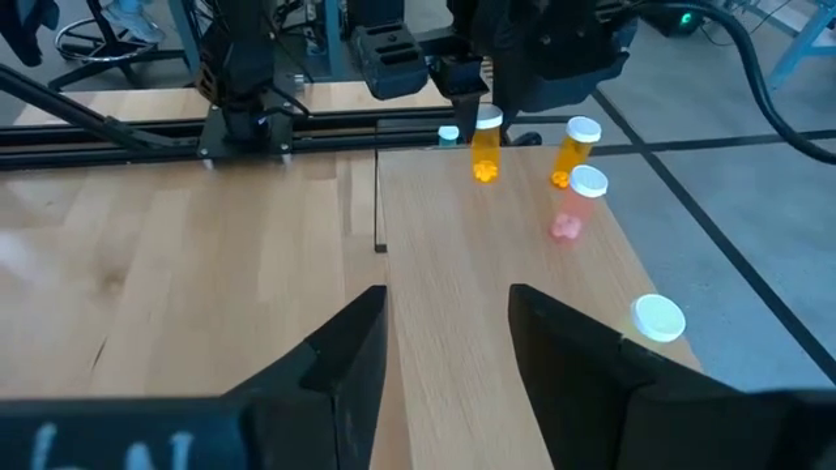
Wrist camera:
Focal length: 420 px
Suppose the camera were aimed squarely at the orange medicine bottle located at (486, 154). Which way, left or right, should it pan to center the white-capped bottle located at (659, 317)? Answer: right
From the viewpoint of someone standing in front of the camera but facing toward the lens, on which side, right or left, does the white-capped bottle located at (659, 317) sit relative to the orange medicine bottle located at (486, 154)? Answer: left
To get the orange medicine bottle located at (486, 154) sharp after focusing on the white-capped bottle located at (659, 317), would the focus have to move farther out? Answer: yes
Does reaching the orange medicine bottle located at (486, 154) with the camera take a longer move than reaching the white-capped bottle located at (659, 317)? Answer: yes
